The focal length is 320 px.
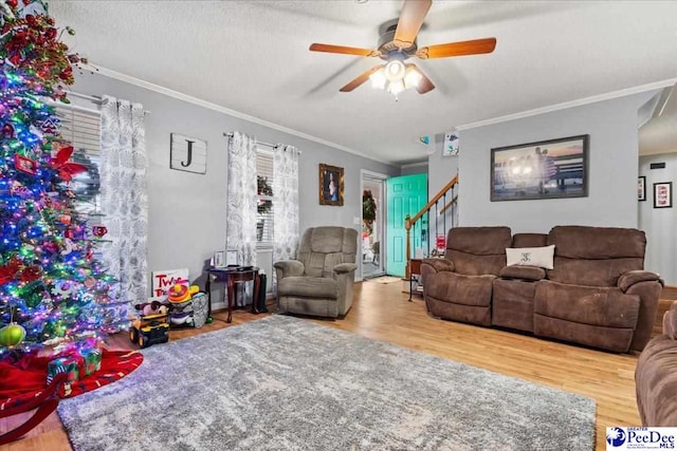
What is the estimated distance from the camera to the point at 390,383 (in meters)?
2.06

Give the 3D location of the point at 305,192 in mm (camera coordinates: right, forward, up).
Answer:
(-529, 5113, 521)

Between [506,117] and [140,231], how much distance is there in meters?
4.47

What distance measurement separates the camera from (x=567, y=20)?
222 cm

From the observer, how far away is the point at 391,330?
10.6ft

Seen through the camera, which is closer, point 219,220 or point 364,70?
point 364,70

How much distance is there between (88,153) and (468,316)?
4036 mm

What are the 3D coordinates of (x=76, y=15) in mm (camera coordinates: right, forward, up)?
(-1818, 2236, 1462)

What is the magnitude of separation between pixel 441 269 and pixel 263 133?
296 centimetres

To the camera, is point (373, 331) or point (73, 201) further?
point (373, 331)

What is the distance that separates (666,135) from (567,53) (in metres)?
3.34

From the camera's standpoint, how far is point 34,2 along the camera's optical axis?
213 cm

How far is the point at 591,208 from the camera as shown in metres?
3.62

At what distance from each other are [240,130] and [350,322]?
279 centimetres

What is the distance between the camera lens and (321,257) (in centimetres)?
430

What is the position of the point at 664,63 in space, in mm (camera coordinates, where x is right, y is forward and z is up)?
(2836, 2799, 1407)

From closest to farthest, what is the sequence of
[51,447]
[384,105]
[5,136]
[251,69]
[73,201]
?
[51,447] < [5,136] < [73,201] < [251,69] < [384,105]

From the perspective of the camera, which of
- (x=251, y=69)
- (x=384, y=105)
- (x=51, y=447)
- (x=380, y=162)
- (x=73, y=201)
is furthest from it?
(x=380, y=162)

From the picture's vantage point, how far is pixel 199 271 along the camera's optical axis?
12.4ft

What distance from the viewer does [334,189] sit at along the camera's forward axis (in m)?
5.63

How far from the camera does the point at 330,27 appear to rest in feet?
7.61

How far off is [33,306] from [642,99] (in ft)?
18.0

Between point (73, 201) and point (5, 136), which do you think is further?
point (73, 201)
